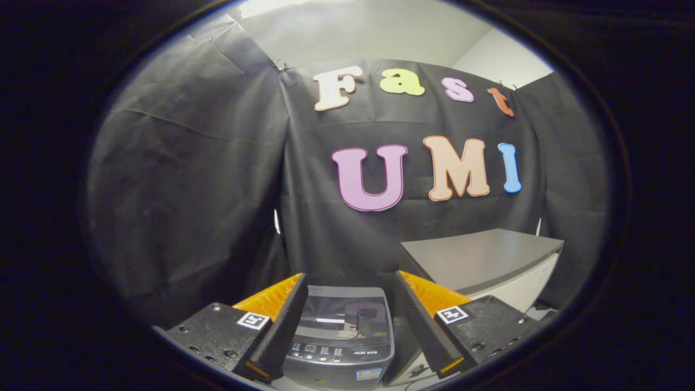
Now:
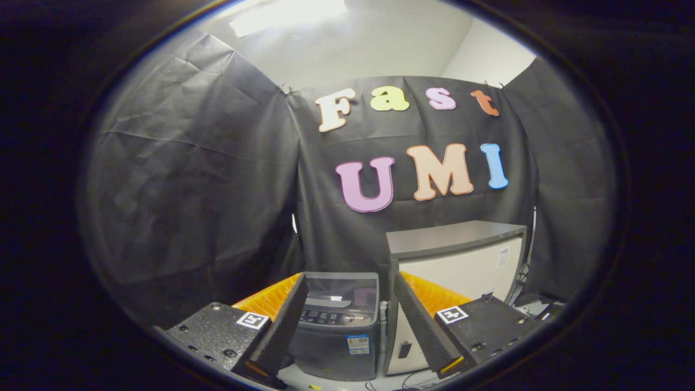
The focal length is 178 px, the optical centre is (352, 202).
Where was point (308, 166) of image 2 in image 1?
[297, 151]
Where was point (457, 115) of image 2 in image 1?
[475, 109]
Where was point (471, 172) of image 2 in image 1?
[488, 173]
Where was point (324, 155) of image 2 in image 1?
[319, 137]
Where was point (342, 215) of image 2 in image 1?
[337, 214]
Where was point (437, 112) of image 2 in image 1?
[455, 102]
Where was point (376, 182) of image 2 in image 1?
[383, 175]
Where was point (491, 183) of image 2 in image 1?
[506, 187]
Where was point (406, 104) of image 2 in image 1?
[421, 89]
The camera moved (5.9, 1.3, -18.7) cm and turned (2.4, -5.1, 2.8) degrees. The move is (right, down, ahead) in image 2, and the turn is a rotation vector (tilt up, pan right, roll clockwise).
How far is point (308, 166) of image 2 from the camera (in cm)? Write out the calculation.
In image 1: (297, 151)
Lens distortion: too large to triangulate
Estimated depth ≈ 93.7 cm
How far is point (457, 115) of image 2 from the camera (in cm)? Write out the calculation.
In image 1: (475, 109)
Lens distortion: too large to triangulate
Estimated depth ≈ 79.4 cm
